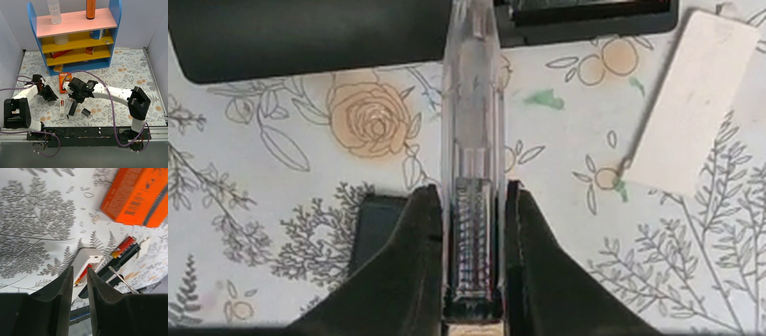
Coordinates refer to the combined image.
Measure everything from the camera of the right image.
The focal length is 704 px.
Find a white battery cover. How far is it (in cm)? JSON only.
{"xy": [691, 102], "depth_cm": 22.4}
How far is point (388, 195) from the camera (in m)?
0.24
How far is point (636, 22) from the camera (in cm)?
20.7
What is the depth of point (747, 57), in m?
0.22
